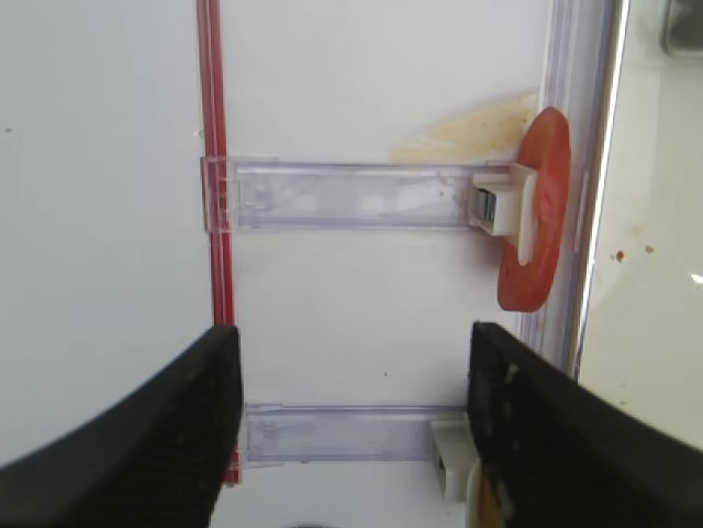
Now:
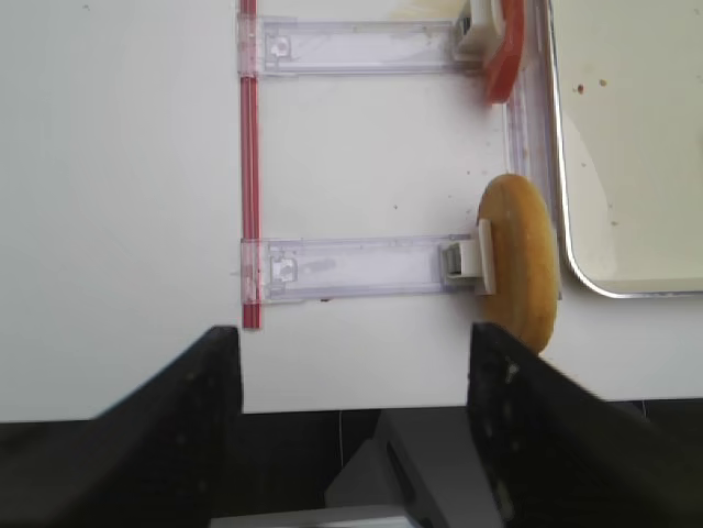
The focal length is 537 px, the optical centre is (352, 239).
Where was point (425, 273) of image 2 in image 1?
[411, 441]
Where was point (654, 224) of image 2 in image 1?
[665, 404]
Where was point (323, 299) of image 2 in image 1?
[303, 462]
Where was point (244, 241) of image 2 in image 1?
hidden
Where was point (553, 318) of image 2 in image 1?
out of view
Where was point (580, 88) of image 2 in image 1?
[620, 255]
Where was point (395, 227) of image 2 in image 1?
[384, 395]
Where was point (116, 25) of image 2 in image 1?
[50, 159]
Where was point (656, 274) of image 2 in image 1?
hidden
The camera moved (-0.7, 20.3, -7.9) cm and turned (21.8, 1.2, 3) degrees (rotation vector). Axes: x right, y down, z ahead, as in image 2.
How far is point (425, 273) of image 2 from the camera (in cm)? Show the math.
Match in image 1: (411, 441)
Lens distortion: small
Corrected for the turn = (411, 441) rotated by (-21.8, -1.2, -3) degrees = (433, 724)
Parallax in y = 724 - 273 = 451 px
Pixels from centre = 724 - 239 = 485 px
Depth = (focal length * move down - pixels from centre * move ahead) / parallax = (537 * 20.3 - 485 * (-7.9)) / 451 = (10901.1 - (-3831.5)) / 451 = 14732.6 / 451 = 32.7 cm
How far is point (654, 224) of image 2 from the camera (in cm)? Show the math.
Match in image 1: (665, 404)
Lens distortion: small
Corrected for the turn = (665, 404) rotated by (-21.8, -1.2, -3) degrees = (732, 645)
Parallax in y = 645 - 224 = 421 px
Pixels from centre = 645 - 239 = 406 px
Depth = (focal length * move down - pixels from centre * move ahead) / parallax = (537 * 20.3 - 406 * (-7.9)) / 421 = (10901.1 - (-3207.4)) / 421 = 14108.5 / 421 = 33.5 cm
